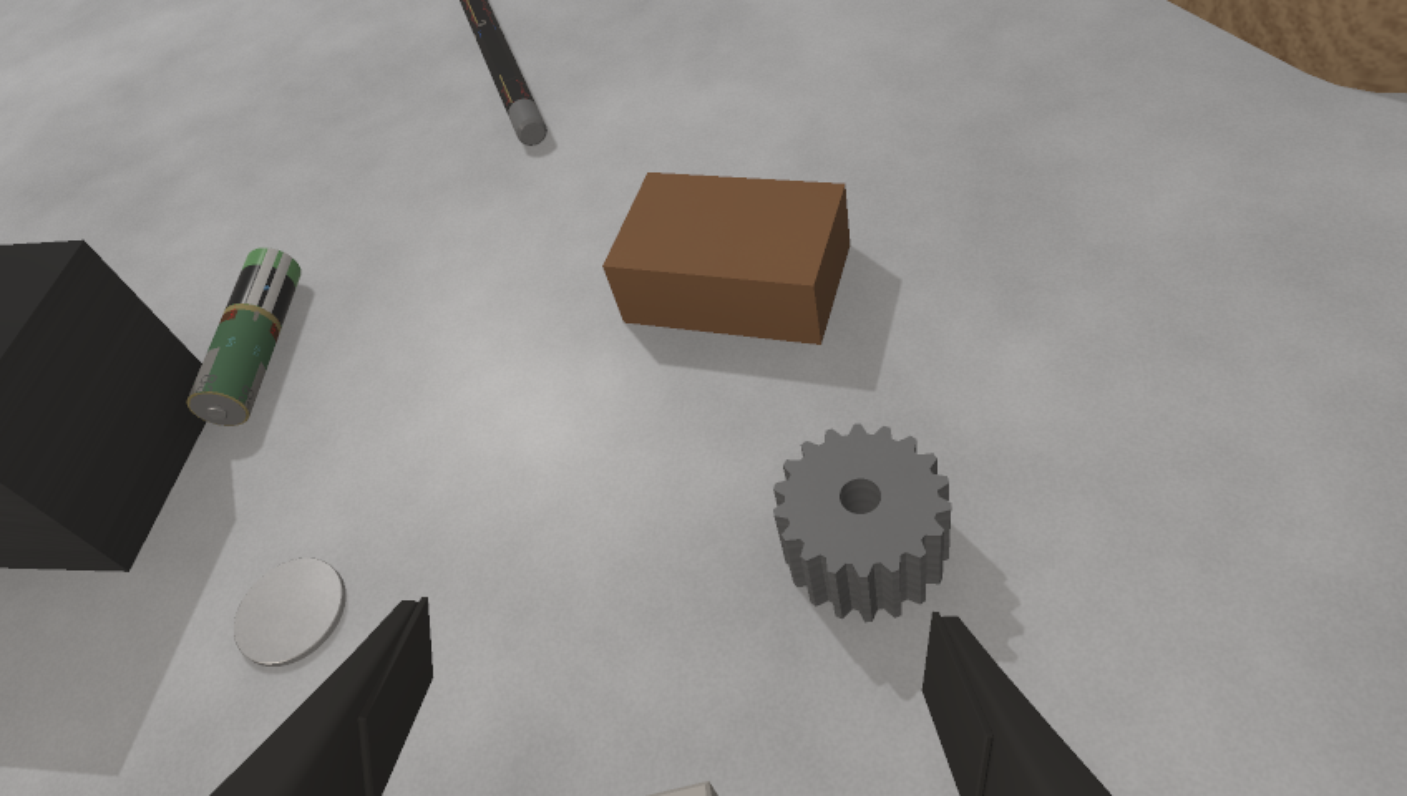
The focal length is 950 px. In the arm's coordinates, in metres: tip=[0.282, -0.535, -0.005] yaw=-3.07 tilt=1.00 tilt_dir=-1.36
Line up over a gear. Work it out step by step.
Gear: pixel (873, 543)
Spot straight below the gripper: (707, 697)
Gap right in the picture ~ 0.033 m
Gap up in the picture ~ 0.020 m
Picture right, in the arm's axes = (cos(yaw), sin(yaw)) = (cos(-3.07), sin(-3.07)) = (-0.997, -0.072)
Picture up, in the arm's axes = (-sin(yaw), cos(yaw)) = (0.072, -0.997)
Move = gap right * picture right + gap up * picture up = 0.033 * (-0.997, -0.072) + 0.020 * (0.072, -0.997) = (-0.031, -0.022) m
Target = tip + move = (0.282, -0.535) + (-0.031, -0.022) = (0.251, -0.557) m
Distance to move = sqrt((-0.031)**2 + (-0.022)**2) = 0.038 m
Already lined up (within 0.02 m)? 0.038 >= 0.02, so no
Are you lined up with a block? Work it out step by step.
Block: pixel (732, 256)
Spot straight below the gripper: (707, 697)
Gap right in the picture ~ 0.009 m
Gap up in the picture ~ 0.094 m
Picture right, in the arm's axes = (cos(yaw), sin(yaw)) = (cos(-3.07), sin(-3.07)) = (-0.997, -0.072)
Picture up, in the arm's axes = (-sin(yaw), cos(yaw)) = (0.072, -0.997)
Move = gap right * picture right + gap up * picture up = 0.009 * (-0.997, -0.072) + 0.094 * (0.072, -0.997) = (-0.002, -0.094) m
Target = tip + move = (0.282, -0.535) + (-0.002, -0.094) = (0.280, -0.629) m
Distance to move = sqrt((-0.002)**2 + (-0.094)**2) = 0.094 m
Lined up (within 0.02 m)? 0.094 >= 0.02, so no
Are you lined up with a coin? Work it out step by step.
Coin: pixel (289, 612)
Spot straight below the gripper: (707, 697)
Gap right in the picture ~ -0.090 m
Gap up in the picture ~ 0.022 m
Picture right, in the arm's axes = (cos(yaw), sin(yaw)) = (cos(-3.07), sin(-3.07)) = (-0.997, -0.072)
Picture up, in the arm's axes = (-sin(yaw), cos(yaw)) = (0.072, -0.997)
Move = gap right * picture right + gap up * picture up = -0.090 * (-0.997, -0.072) + 0.022 * (0.072, -0.997) = (0.091, -0.015) m
Target = tip + move = (0.282, -0.535) + (0.091, -0.015) = (0.373, -0.550) m
Distance to move = sqrt(0.091**2 + (-0.015)**2) = 0.092 m
Lined up (within 0.02 m)? 0.092 >= 0.02, so no
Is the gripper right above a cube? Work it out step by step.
Cube: pixel (85, 412)
Spot straight below the gripper: (707, 697)
Gap right in the picture ~ -0.132 m
Gap up in the picture ~ 0.060 m
Picture right, in the arm's axes = (cos(yaw), sin(yaw)) = (cos(-3.07), sin(-3.07)) = (-0.997, -0.072)
Picture up, in the arm's axes = (-sin(yaw), cos(yaw)) = (0.072, -0.997)
Move = gap right * picture right + gap up * picture up = -0.132 * (-0.997, -0.072) + 0.060 * (0.072, -0.997) = (0.136, -0.050) m
Target = tip + move = (0.282, -0.535) + (0.136, -0.050) = (0.418, -0.585) m
Distance to move = sqrt(0.136**2 + (-0.050)**2) = 0.145 m
Lined up (within 0.02 m)? 0.145 >= 0.02, so no
